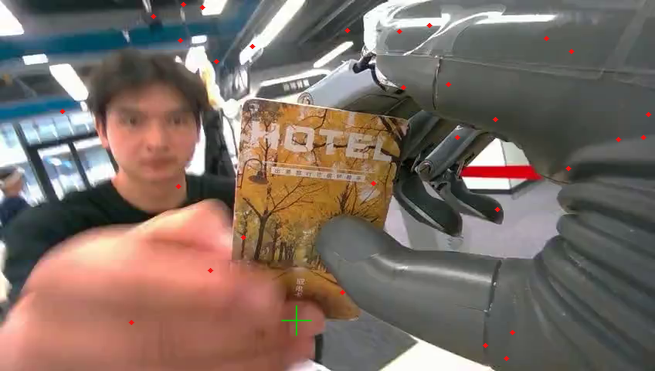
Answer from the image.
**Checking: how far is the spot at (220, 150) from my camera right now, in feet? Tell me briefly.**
Its depth is about 6.1ft.

